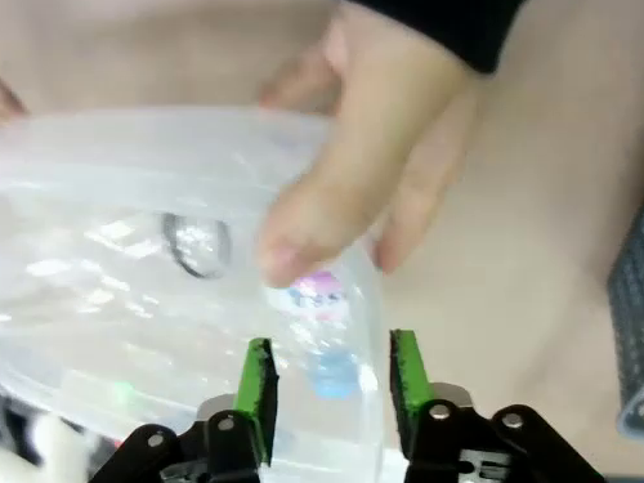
the surface at column 635, row 13 depth from viewpoint:
21cm
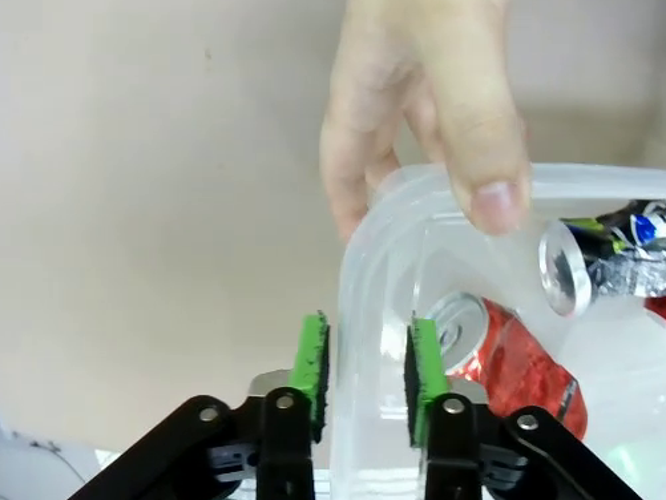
the surface at column 597, row 99 depth from viewpoint:
37cm
